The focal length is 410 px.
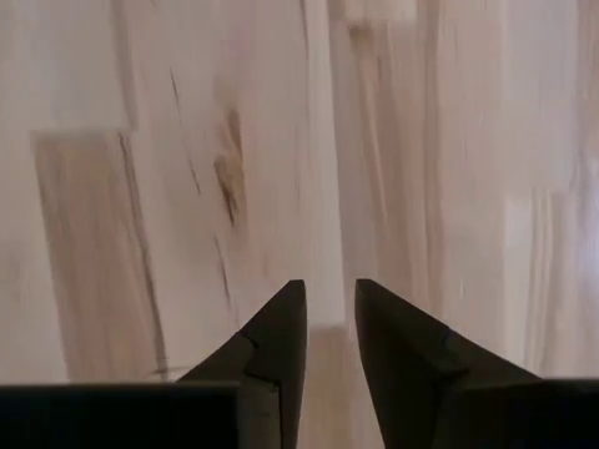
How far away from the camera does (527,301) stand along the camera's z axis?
21.9 cm

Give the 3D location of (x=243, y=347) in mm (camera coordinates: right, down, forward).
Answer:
(-9, 21, 68)

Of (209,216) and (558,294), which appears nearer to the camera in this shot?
(209,216)

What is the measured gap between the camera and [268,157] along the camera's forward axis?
0.616 ft

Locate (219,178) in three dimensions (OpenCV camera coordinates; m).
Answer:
(-0.037, -0.021, 0.185)

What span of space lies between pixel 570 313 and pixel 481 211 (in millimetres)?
82

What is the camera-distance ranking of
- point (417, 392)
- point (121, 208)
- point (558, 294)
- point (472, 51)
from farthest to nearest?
point (558, 294) > point (472, 51) > point (121, 208) > point (417, 392)

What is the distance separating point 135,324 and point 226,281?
0.151ft

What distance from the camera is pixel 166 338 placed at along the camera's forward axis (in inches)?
7.39

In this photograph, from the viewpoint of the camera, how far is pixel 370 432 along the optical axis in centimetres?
21.1

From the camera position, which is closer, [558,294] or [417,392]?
[417,392]

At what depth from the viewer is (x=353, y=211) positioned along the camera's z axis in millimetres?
197

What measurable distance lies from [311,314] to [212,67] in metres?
0.124

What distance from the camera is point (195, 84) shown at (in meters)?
0.179

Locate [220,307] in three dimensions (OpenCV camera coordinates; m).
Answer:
(-0.038, 0.039, 0.191)

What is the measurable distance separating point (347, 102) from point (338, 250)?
70 millimetres

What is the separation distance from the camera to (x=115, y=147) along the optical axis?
176 mm

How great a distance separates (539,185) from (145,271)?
20.4 cm

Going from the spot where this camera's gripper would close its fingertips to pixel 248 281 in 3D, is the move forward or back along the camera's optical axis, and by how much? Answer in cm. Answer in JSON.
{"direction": "forward", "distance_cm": 8.3}

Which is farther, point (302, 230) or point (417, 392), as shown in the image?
point (302, 230)

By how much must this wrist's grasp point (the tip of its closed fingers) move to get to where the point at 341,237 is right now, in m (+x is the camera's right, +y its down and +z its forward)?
(0.011, -0.013, 0.088)

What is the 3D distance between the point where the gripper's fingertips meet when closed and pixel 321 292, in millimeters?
90

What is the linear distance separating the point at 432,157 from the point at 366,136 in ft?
0.118

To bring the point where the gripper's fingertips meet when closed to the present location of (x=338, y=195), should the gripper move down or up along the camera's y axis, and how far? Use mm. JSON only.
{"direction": "up", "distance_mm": 33}

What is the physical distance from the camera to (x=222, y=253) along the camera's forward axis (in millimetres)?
188

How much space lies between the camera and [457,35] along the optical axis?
0.650 ft

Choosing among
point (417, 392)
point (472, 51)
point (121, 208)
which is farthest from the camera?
point (472, 51)
